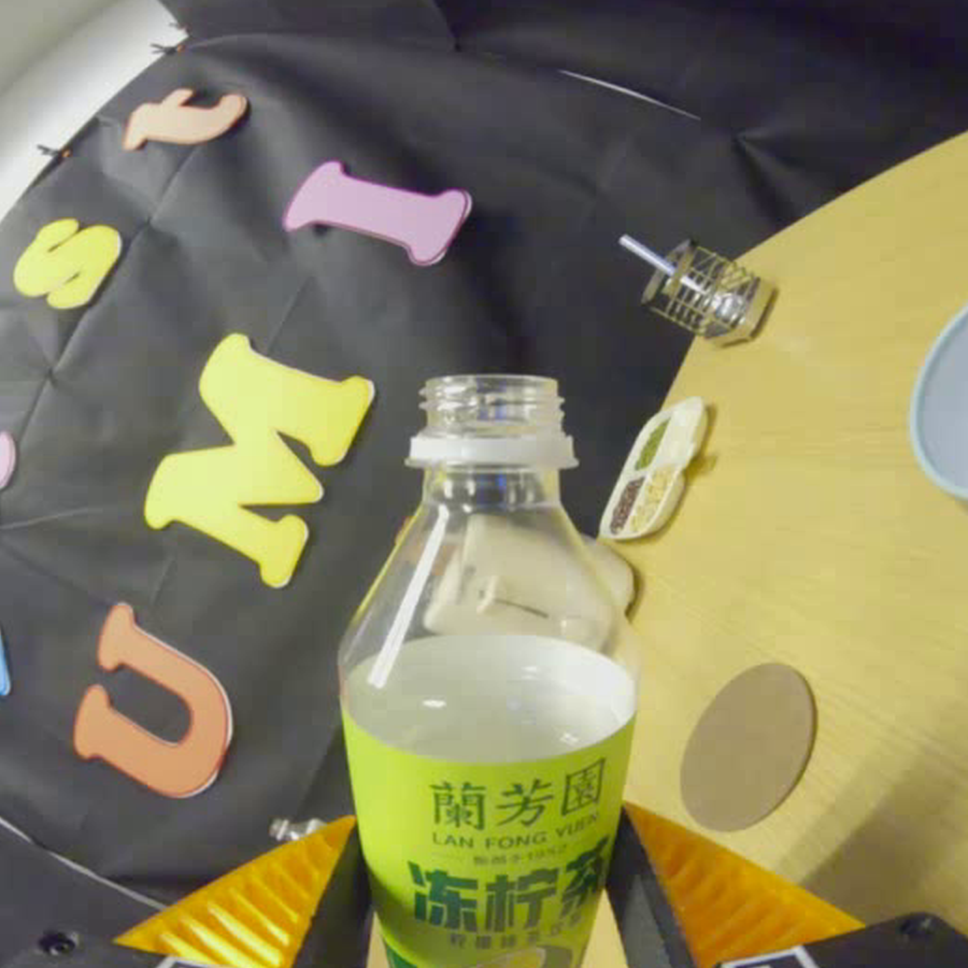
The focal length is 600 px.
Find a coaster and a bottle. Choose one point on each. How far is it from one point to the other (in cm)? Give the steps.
Coaster: at (746, 754), depth: about 29.3 cm
Bottle: at (488, 666), depth: about 10.1 cm
Gap in the image plane: about 16.7 cm
Depth gap = 29.3 - 10.1 = 19.2 cm
Distance = sqrt(gap in the image plane^2 + depth gap^2) = sqrt(16.7^2 + 19.2^2) = 25.4 cm
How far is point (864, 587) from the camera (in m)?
0.269
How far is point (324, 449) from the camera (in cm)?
80.6
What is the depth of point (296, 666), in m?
0.837
